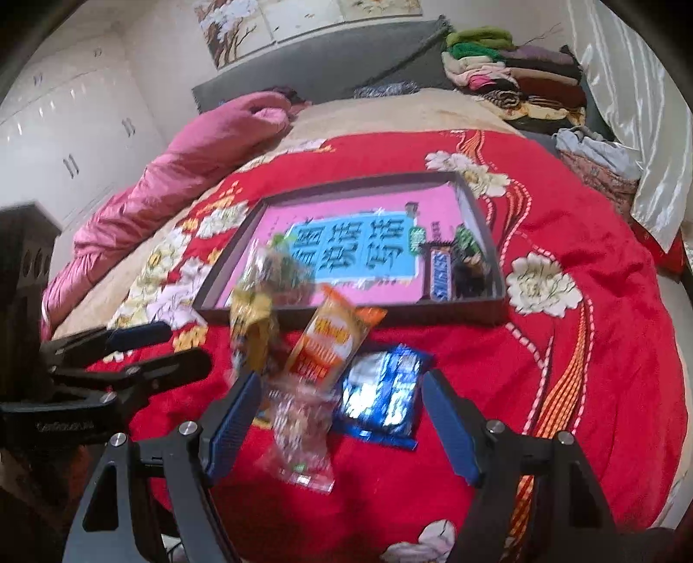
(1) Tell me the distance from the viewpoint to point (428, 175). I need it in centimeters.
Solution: 31.7cm
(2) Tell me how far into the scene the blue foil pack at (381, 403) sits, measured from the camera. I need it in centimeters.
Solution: 16.6cm
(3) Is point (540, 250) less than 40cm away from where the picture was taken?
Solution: Yes
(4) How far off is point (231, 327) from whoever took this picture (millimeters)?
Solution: 171mm
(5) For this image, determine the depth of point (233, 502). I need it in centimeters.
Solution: 14.9cm
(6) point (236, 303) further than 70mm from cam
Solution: Yes
